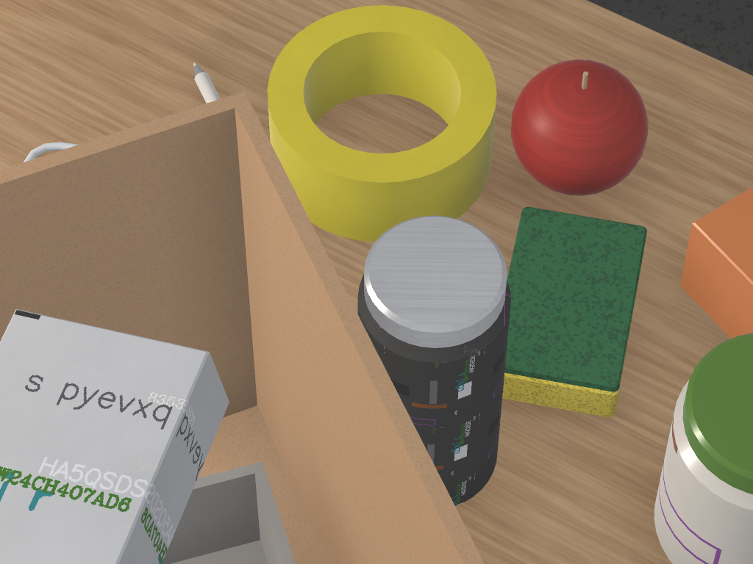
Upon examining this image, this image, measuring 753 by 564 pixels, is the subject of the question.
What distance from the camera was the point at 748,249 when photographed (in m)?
1.05

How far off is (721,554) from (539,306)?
15.3 cm

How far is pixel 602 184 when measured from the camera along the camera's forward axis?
1107 mm

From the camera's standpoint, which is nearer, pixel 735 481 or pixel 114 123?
pixel 735 481

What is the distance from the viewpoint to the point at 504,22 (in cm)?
120.1

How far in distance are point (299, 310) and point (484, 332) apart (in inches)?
3.26

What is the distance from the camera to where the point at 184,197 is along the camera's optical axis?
3.007 feet

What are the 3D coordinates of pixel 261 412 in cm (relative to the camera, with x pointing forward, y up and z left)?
(105.9, -6.0, 5.3)

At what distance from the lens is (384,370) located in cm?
81.7

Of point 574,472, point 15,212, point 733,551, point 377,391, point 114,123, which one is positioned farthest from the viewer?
point 114,123

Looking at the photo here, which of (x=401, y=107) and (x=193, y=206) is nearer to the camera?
(x=193, y=206)

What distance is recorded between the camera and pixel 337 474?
932 mm

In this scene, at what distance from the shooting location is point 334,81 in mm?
1152

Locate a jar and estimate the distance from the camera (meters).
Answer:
(443, 338), 0.919 meters

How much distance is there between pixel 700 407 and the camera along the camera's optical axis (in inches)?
37.18

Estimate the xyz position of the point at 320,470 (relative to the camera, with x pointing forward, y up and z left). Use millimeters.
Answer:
(967, -79, 24)

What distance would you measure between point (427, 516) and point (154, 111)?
421mm

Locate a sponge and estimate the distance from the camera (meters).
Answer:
(571, 310), 1.062 meters

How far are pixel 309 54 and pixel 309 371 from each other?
0.26m
